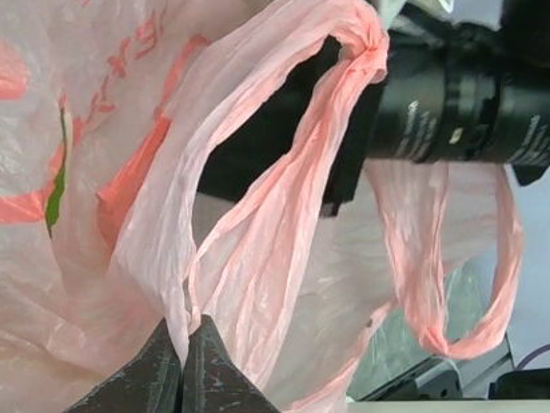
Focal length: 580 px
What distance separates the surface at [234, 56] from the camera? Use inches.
6.4
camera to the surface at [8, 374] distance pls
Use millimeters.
216
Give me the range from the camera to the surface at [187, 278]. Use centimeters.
13.3
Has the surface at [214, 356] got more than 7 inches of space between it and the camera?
no
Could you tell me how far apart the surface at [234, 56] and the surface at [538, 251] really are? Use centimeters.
71.0
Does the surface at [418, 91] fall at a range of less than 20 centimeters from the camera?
no
